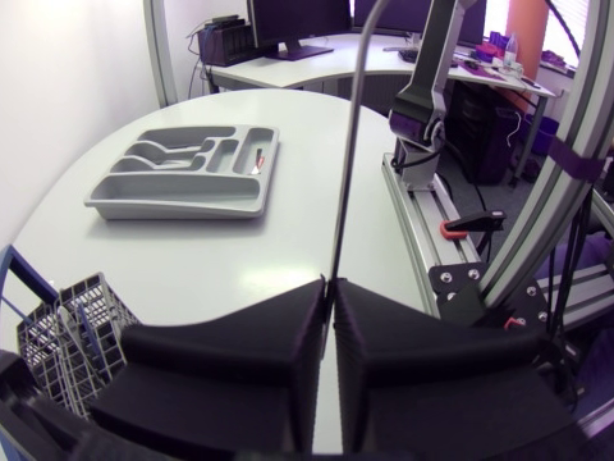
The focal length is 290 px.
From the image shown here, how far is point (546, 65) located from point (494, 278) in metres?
3.04

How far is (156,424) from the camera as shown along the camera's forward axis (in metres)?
0.03

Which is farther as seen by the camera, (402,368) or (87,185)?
(87,185)

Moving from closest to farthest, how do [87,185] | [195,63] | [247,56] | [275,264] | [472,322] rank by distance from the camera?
[472,322], [275,264], [87,185], [247,56], [195,63]

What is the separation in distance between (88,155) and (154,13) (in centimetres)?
50.3

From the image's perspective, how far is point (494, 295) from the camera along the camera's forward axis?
21.9 centimetres

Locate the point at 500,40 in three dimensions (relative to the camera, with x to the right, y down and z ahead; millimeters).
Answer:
(1341, -1313, 1359)

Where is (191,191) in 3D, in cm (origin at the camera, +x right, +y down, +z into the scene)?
(-21.5, -6.9, 50.4)

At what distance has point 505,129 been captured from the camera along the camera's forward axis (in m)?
1.32

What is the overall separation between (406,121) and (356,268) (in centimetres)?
22.4

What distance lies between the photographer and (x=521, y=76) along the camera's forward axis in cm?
124.6

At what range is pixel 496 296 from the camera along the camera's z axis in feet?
0.71

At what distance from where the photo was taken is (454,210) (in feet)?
1.38

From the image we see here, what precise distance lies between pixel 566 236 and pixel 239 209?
1883 mm

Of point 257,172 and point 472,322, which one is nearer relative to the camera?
point 472,322

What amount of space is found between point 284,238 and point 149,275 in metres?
0.22

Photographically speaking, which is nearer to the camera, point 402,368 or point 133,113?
point 402,368

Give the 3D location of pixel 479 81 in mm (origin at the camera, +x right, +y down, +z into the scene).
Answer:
(874, -754, 1147)

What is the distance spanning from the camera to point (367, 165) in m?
0.56

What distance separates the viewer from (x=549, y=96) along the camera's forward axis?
1.11 metres

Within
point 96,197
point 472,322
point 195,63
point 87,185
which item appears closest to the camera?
point 472,322

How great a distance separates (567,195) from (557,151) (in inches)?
1.16

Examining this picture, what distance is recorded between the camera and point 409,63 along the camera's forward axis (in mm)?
1255
